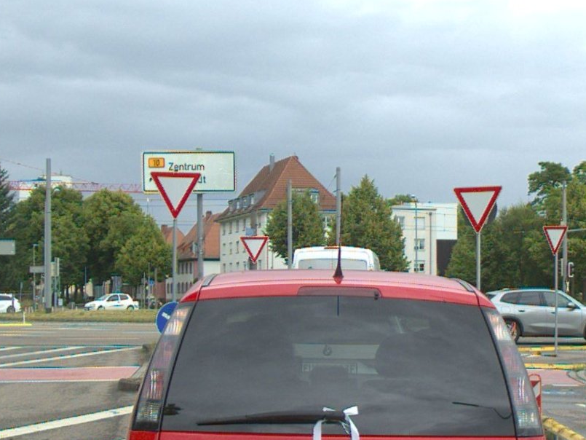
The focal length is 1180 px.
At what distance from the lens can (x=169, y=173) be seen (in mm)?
19169

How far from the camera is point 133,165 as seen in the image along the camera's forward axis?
76.1 ft

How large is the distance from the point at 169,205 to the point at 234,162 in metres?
4.46

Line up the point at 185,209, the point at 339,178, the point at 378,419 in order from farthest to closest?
1. the point at 339,178
2. the point at 185,209
3. the point at 378,419

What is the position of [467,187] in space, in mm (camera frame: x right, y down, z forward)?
(2891, -517, 19407)

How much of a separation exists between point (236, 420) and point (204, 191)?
19.5m

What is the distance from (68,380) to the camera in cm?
2232

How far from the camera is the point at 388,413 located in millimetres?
3845

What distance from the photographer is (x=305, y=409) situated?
3818 mm

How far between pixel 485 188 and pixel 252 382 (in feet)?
50.6

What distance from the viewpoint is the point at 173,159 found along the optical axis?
2331 centimetres

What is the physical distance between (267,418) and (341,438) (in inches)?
9.9

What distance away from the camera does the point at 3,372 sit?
25428 millimetres

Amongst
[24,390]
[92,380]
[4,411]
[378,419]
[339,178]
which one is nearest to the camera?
[378,419]

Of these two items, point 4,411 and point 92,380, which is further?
point 92,380

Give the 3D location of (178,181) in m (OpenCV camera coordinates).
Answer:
(-1.84, -0.58, 19.13)

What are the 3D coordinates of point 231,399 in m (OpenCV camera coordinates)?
(-0.21, 0.57, 3.90)

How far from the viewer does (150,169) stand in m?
23.2

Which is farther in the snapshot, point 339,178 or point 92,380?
point 339,178

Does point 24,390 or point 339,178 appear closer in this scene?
point 24,390

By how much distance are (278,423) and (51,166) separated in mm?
66921

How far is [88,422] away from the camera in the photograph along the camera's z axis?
14653 millimetres

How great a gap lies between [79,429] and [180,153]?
10173mm
